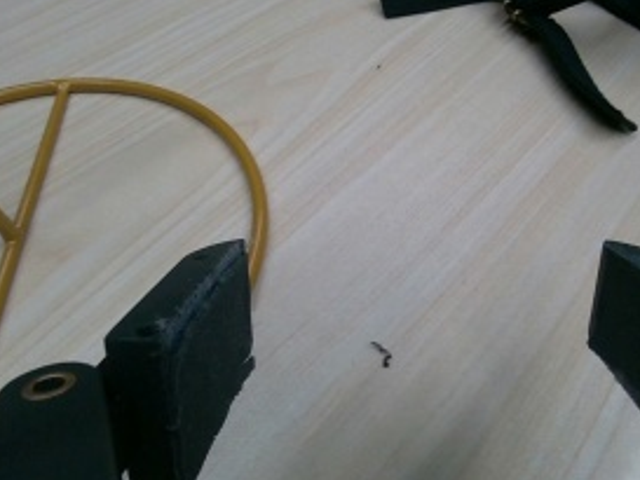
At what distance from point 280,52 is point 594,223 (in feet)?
0.484

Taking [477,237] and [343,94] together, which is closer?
[477,237]

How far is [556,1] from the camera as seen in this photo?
217mm

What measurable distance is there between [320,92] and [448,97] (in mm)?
52

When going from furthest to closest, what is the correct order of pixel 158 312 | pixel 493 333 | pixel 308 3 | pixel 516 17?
pixel 308 3 > pixel 516 17 > pixel 493 333 > pixel 158 312

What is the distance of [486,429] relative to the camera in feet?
0.413

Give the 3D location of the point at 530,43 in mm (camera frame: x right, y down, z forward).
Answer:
(95, -89, 218)

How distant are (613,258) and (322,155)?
11.8 centimetres

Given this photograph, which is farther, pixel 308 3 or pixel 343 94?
pixel 308 3

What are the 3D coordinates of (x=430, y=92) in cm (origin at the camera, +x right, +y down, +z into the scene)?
(4.5, -6.0, 20.3)

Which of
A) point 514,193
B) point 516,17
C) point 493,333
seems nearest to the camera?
point 493,333

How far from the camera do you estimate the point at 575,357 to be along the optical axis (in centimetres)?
13.5

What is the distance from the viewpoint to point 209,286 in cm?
8.2

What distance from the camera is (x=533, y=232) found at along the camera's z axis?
160 millimetres

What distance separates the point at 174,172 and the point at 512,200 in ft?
0.391

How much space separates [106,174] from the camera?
18.9cm

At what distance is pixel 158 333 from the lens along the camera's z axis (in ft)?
0.227

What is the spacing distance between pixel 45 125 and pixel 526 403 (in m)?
0.198

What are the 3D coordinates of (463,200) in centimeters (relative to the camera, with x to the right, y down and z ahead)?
(4.9, -1.4, 17.0)

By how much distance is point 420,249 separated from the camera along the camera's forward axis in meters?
0.160

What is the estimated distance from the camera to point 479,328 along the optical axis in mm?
142

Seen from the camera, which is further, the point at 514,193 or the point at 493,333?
the point at 514,193

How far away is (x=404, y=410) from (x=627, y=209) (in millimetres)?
104
